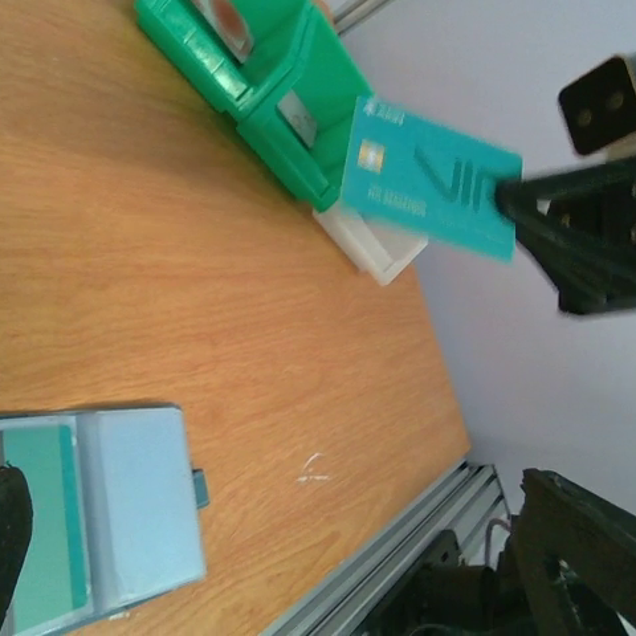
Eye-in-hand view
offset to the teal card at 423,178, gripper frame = 6 centimetres to the right, then 3 centimetres up, then 15 centimetres forward.
